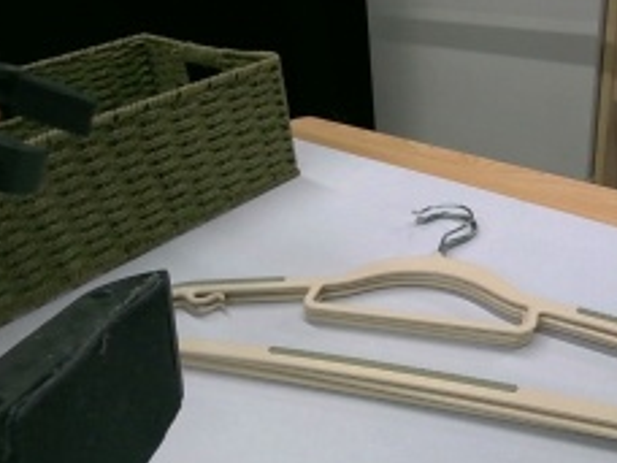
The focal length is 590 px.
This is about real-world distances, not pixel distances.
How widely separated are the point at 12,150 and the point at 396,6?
1.62m

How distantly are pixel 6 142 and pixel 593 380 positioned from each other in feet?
1.04

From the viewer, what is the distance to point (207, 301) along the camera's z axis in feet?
1.44

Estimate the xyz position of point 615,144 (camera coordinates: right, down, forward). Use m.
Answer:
(0.841, -0.241, 1.516)

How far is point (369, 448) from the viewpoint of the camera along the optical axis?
0.30 m

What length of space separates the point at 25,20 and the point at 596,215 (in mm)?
1150

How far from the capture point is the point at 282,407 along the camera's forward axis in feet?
1.12

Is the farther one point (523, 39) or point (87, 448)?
point (523, 39)

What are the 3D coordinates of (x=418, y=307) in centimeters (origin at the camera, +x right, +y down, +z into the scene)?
(7.6, 5.2, 39.7)

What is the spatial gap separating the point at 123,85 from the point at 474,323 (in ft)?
1.77

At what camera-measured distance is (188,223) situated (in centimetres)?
54.6

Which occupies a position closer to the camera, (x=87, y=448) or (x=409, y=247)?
(x=87, y=448)

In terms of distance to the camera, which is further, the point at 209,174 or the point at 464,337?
the point at 209,174

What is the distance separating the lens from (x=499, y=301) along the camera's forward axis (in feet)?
1.24

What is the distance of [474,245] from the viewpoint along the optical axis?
1.472 ft

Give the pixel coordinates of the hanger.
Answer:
(437, 323)

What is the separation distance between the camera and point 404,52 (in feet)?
5.82

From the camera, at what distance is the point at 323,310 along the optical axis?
0.40 meters
